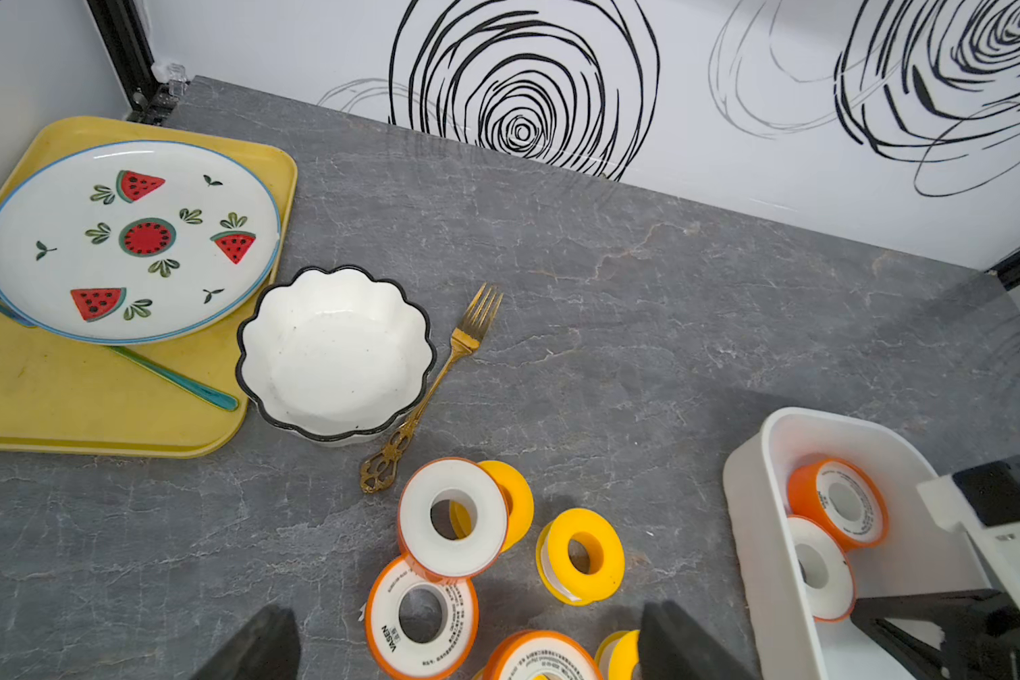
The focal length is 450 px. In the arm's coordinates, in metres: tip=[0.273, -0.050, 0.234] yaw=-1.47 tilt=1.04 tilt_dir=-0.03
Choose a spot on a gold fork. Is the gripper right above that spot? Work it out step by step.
Gold fork: at (379, 466)
Spot straight below the gripper: (390, 649)
Gap right in the image ≈ -0.017 m
Gap up in the image ≈ 0.111 m
Image right, in the arm's axes = (cos(yaw), sin(yaw)) = (cos(-1.47), sin(-1.47)) = (0.101, -0.995)
Image up, in the arm's axes = (-sin(yaw), cos(yaw)) = (0.995, 0.101)
Move = gap right × image right + gap up × image up = -0.017 × (0.101, -0.995) + 0.111 × (0.995, 0.101) = (0.109, 0.028) m
Target = tip + move = (0.273, -0.050) + (0.109, 0.028) = (0.382, -0.022) m
Distance to move = √(0.109² + 0.028²) = 0.113 m
Lined up (within 0.02 m)? 0.113 ≥ 0.02, so no
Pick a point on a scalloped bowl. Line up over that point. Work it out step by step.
Scalloped bowl: at (338, 351)
Spot straight below the gripper: (390, 649)
Gap right in the image ≈ -0.059 m
Gap up in the image ≈ 0.196 m
Image right, in the arm's axes = (cos(yaw), sin(yaw)) = (cos(-1.47), sin(-1.47)) = (0.101, -0.995)
Image up, in the arm's axes = (-sin(yaw), cos(yaw)) = (0.995, 0.101)
Move = gap right × image right + gap up × image up = -0.059 × (0.101, -0.995) + 0.196 × (0.995, 0.101) = (0.189, 0.079) m
Target = tip + move = (0.273, -0.050) + (0.189, 0.079) = (0.462, 0.029) m
Distance to move = √(0.189² + 0.079²) = 0.205 m
Already lined up (within 0.02 m)? 0.205 ≥ 0.02, so no
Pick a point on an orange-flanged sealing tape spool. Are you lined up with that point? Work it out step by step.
Orange-flanged sealing tape spool: at (833, 494)
Spot straight below the gripper: (390, 649)
Gap right in the image ≈ 0.364 m
Gap up in the image ≈ 0.108 m
Image right, in the arm's axes = (cos(yaw), sin(yaw)) = (cos(-1.47), sin(-1.47)) = (0.101, -0.995)
Image up, in the arm's axes = (-sin(yaw), cos(yaw)) = (0.995, 0.101)
Move = gap right × image right + gap up × image up = 0.364 × (0.101, -0.995) + 0.108 × (0.995, 0.101) = (0.144, -0.351) m
Target = tip + move = (0.273, -0.050) + (0.144, -0.351) = (0.417, -0.401) m
Distance to move = √(0.144² + (-0.351)²) = 0.379 m
Lined up (within 0.02 m)? 0.379 ≥ 0.02, so no
